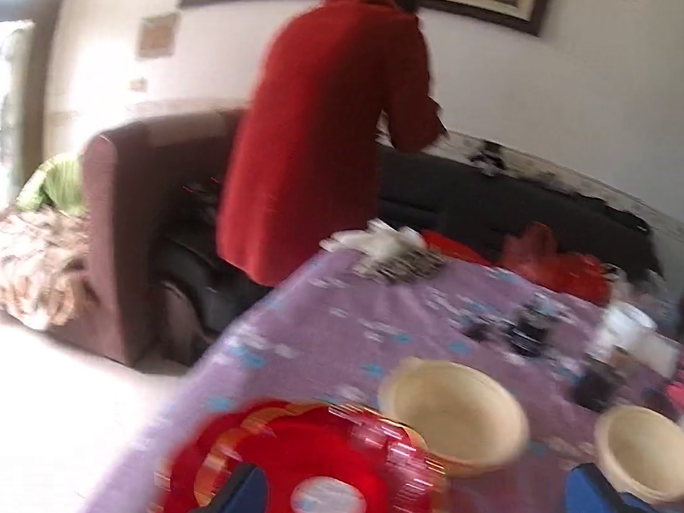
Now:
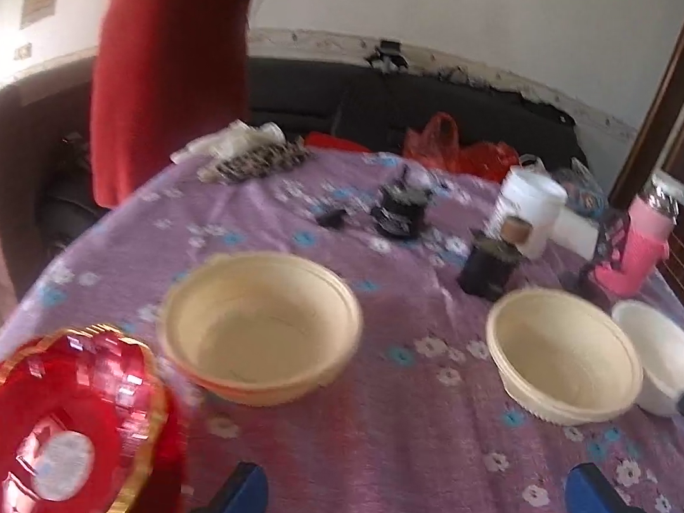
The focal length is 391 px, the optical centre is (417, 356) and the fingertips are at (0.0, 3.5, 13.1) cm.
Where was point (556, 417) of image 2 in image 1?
[642, 496]
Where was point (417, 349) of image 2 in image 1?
[548, 445]
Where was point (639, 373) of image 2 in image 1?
out of view
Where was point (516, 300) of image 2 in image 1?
[620, 415]
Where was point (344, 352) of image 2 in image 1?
[518, 447]
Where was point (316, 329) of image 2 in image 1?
[490, 426]
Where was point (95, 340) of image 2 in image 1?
[358, 417]
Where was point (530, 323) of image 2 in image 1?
[625, 431]
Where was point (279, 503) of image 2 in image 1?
out of view
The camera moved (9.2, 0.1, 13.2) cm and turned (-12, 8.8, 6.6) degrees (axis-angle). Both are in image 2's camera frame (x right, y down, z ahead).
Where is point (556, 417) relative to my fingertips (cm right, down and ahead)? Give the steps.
In image 1: (642, 496)
Lens distortion: too large to triangulate
Depth ≈ 28.4 cm
Right of the camera ≈ 10.6 cm
Down from the camera ≈ 4.6 cm
Offset = (right, down, depth) - fingertips = (10.6, 4.6, 28.4) - (0.0, 3.5, 13.1) = (10.6, 1.1, 15.3) cm
Between the fingers? no
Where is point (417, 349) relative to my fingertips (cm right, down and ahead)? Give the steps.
In image 1: (548, 445)
Lens distortion: too large to triangulate
Depth ≈ 33.5 cm
Right of the camera = (x - centre x) · depth / focal length = (417 - 417) · 33.5 / 391 = 0.0 cm
Down from the camera = (y - centre y) · depth / focal length = (349 - 356) · 33.5 / 391 = -0.6 cm
Offset = (right, down, depth) - fingertips = (0.0, -0.6, 33.5) - (0.0, 3.5, 13.1) = (0.0, -4.1, 20.4) cm
Between the fingers? no
